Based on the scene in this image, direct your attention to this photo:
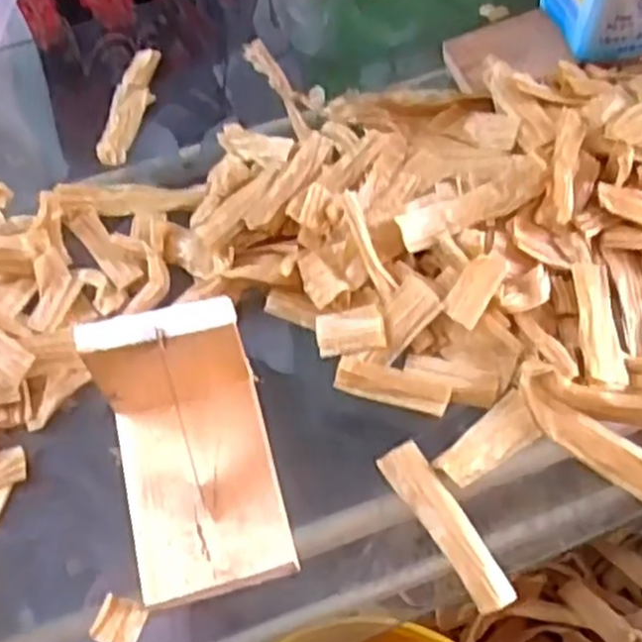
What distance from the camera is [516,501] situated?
845 millimetres

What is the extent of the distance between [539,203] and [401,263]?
93mm

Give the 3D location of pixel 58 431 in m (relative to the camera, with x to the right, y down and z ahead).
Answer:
(-0.146, 0.062, 0.438)

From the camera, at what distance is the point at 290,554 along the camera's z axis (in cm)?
38.9

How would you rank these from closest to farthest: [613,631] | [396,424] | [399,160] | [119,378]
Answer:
[119,378], [399,160], [613,631], [396,424]

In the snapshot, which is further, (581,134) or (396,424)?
(396,424)

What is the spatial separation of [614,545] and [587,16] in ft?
1.659

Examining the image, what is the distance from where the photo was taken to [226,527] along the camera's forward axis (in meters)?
0.393

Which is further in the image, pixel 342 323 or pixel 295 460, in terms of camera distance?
pixel 295 460

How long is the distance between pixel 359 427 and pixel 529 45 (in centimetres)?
42.4

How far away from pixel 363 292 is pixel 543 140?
152 millimetres

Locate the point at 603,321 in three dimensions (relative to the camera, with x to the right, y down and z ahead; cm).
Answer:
(15.9, 0.0, 44.6)

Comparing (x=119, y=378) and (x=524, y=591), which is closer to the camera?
(x=119, y=378)

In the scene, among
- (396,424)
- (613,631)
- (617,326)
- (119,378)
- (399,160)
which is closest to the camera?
(119,378)

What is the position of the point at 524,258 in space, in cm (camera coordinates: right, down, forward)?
(11.8, -3.6, 46.0)

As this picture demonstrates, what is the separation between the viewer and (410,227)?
0.454 meters

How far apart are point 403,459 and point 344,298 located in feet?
0.323

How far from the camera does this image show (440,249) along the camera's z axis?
460 millimetres

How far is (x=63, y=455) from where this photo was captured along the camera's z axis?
16.98 inches

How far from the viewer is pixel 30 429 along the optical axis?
0.439 metres

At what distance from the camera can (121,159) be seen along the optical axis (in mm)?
542

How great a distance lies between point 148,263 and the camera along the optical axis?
47.6 cm

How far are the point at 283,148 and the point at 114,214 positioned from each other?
11.9cm
